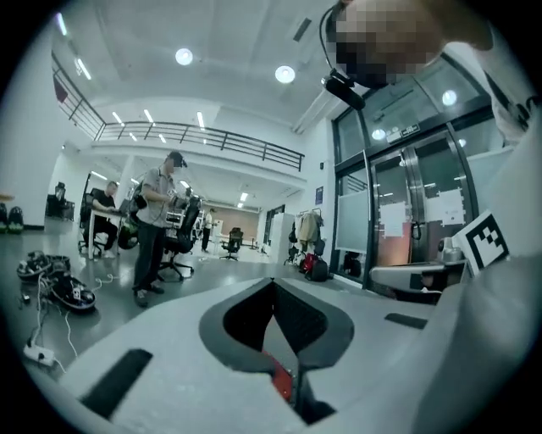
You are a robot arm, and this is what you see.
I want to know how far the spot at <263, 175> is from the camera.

Roughly 3.63 m

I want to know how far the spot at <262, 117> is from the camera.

Roughly 4.04 m

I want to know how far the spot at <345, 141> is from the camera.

Roughly 2.98 m

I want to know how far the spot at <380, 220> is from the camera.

Roughly 1.88 m

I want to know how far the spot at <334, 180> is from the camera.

Roughly 3.07 m

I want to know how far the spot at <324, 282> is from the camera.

Roughly 2.29 m

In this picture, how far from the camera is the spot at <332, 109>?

Roughly 2.97 m

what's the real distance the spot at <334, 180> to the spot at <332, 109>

Roughly 2.29 m

